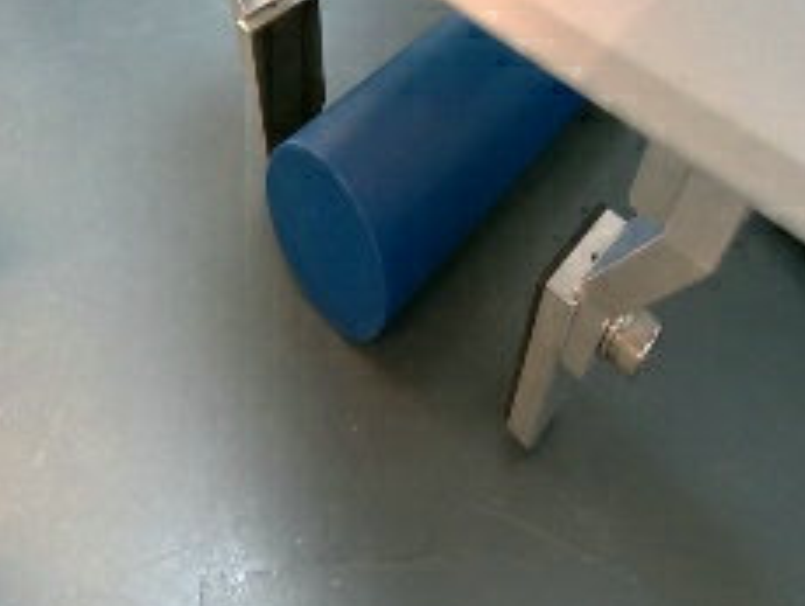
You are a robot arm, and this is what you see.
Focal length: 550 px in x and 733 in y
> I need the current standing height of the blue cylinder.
I'd say 40 mm.
